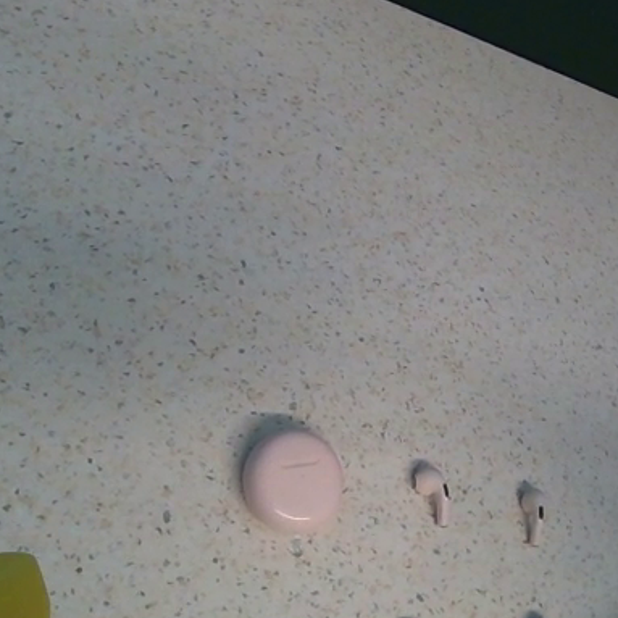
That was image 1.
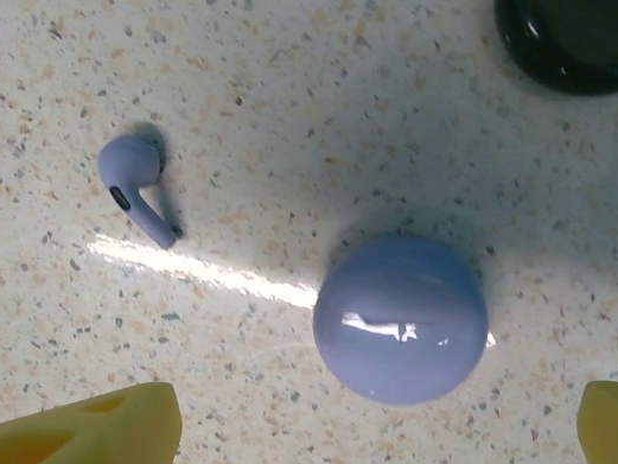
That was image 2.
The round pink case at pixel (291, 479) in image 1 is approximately 5.0 centimetres in width.
